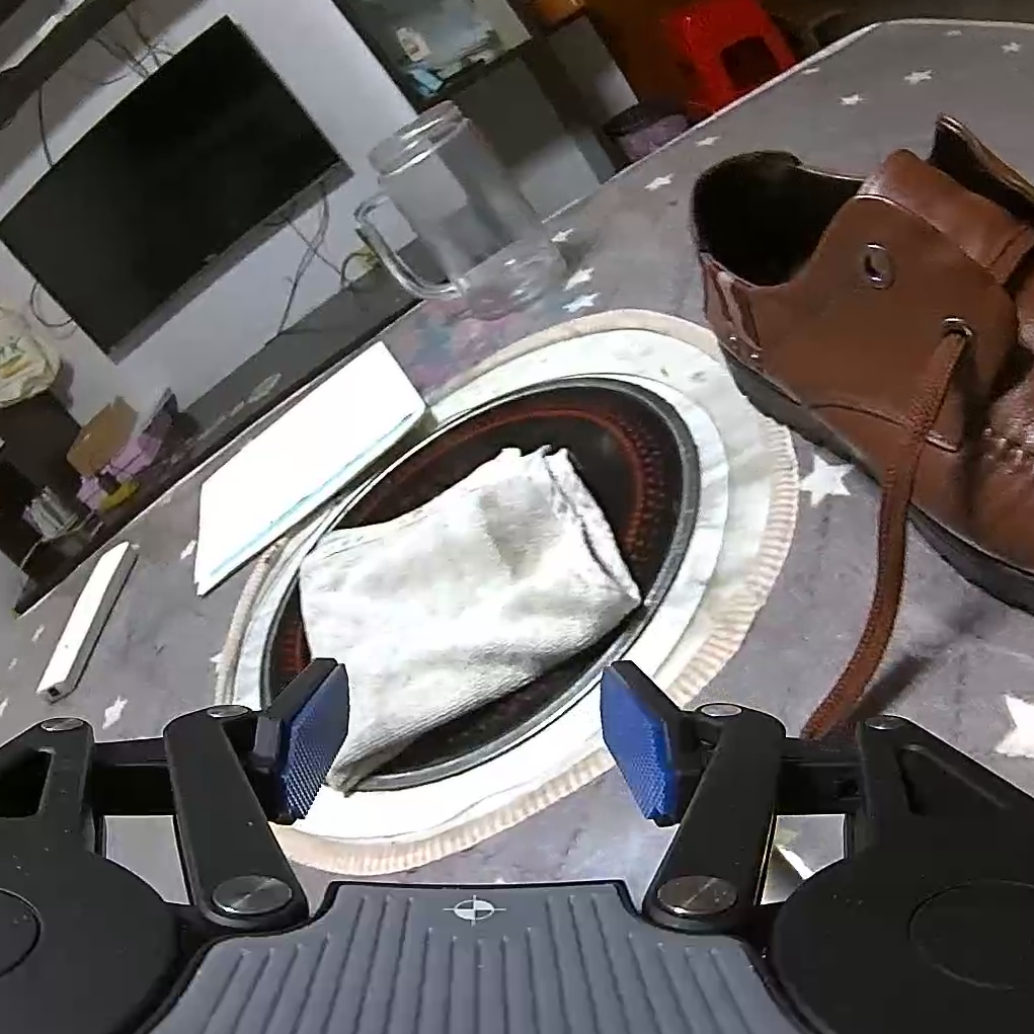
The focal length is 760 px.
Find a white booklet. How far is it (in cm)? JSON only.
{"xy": [307, 449], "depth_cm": 52.1}
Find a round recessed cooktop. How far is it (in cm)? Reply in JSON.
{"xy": [692, 479], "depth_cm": 28.9}
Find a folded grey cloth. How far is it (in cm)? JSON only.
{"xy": [469, 580], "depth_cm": 30.4}
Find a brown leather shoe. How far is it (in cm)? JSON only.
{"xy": [1016, 428], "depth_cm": 15.3}
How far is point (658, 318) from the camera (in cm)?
38.5
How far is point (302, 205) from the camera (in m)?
2.193
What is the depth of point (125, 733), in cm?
39.1
